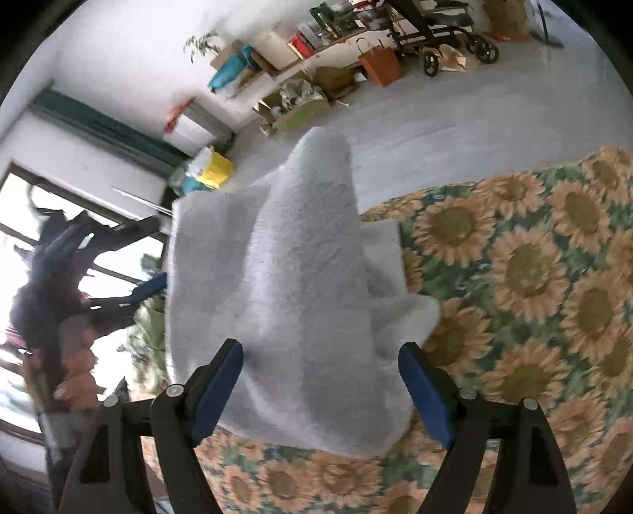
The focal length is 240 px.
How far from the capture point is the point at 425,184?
858mm

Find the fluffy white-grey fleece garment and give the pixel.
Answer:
(285, 284)

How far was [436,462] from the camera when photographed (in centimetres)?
12.0

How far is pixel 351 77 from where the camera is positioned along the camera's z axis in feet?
4.140

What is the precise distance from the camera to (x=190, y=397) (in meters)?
0.066

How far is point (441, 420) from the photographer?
0.060m

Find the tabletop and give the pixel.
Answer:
(526, 284)

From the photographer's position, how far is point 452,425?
0.054 meters

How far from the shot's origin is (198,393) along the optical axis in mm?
69

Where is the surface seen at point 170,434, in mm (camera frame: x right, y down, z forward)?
(-41, 45, 48)

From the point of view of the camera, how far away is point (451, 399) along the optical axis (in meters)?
0.065
